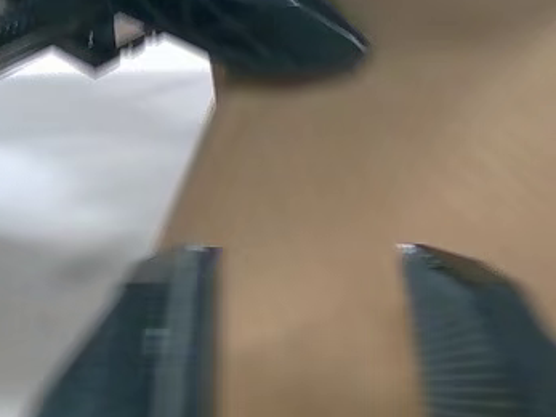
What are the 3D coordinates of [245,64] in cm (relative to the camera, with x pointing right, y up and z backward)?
(-0.8, 3.4, -15.2)

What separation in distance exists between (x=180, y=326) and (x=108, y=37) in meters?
0.13

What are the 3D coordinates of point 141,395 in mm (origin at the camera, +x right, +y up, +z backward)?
(-13, -18, -61)

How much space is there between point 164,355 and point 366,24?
10.5cm

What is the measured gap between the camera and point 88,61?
0.18 meters

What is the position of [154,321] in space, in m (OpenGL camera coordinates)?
(-0.014, -0.012, -0.069)

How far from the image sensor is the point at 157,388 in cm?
6.2

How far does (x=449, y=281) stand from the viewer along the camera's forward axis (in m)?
0.08

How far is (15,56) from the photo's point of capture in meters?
0.16

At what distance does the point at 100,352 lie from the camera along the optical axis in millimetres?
65

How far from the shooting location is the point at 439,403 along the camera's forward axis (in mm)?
82

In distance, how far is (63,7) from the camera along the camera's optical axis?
0.16 metres

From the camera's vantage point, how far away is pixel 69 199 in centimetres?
25.9

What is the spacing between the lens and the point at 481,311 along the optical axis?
76mm
